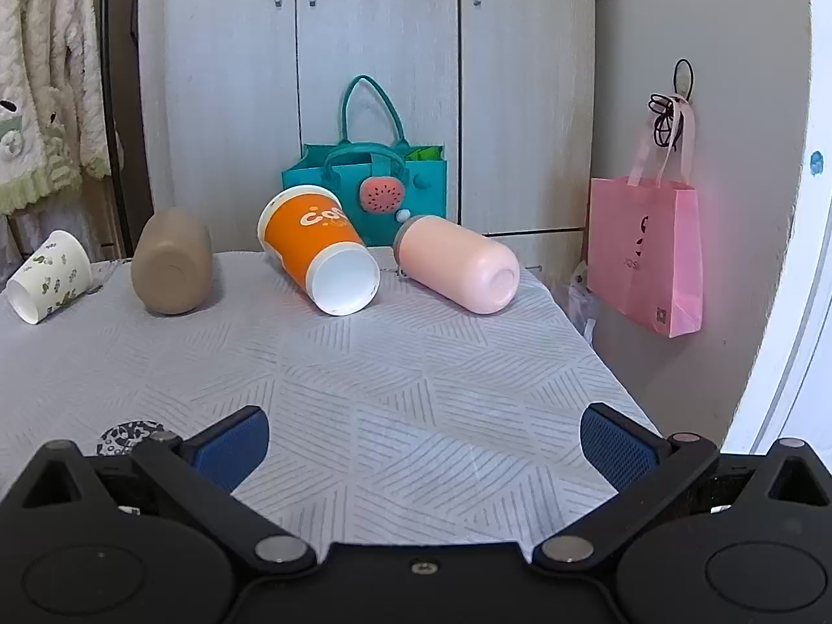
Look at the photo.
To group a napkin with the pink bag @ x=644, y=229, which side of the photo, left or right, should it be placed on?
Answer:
Right
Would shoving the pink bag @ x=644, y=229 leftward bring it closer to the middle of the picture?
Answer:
Yes
